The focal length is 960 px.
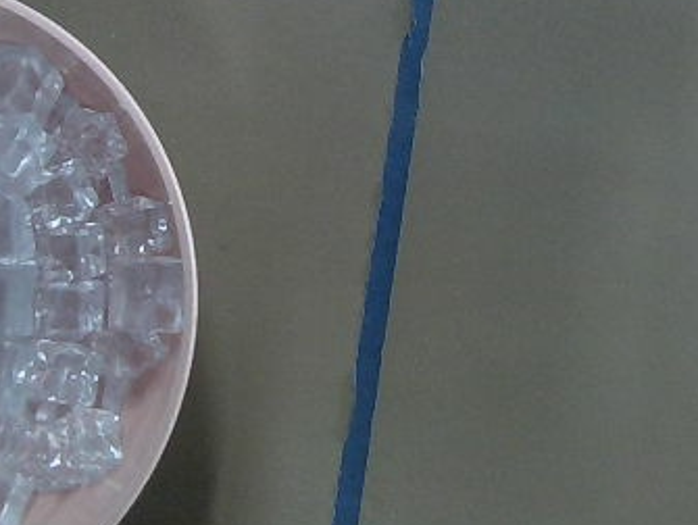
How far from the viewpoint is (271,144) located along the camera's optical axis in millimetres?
381

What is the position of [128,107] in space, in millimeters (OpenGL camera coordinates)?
(-66, 46, -285)

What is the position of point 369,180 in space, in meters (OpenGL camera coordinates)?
(0.008, 0.033, -0.380)

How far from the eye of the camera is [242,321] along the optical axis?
385mm

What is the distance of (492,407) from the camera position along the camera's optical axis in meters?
0.38

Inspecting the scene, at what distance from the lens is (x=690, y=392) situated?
1.246 feet

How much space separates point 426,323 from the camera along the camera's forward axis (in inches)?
15.06

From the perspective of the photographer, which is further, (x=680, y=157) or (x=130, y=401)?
(x=680, y=157)

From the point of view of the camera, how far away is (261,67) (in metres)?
0.38

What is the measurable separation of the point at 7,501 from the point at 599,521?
0.717 ft

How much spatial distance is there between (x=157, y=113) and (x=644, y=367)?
217 millimetres

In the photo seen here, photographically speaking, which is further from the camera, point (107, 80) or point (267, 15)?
point (267, 15)

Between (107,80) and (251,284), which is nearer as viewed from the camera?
(107,80)

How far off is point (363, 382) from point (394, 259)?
0.05 metres

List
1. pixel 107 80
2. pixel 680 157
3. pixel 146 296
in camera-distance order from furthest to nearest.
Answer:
1. pixel 680 157
2. pixel 146 296
3. pixel 107 80

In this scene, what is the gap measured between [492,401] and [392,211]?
84 millimetres

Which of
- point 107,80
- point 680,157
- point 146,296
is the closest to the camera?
point 107,80

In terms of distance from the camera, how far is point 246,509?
38.8cm

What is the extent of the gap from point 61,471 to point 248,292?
0.10m

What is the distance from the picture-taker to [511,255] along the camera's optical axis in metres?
0.38

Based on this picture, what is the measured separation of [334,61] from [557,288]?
12.6 cm

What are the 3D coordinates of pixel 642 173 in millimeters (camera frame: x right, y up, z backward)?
(116, 35, -376)

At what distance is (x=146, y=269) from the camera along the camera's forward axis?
335mm
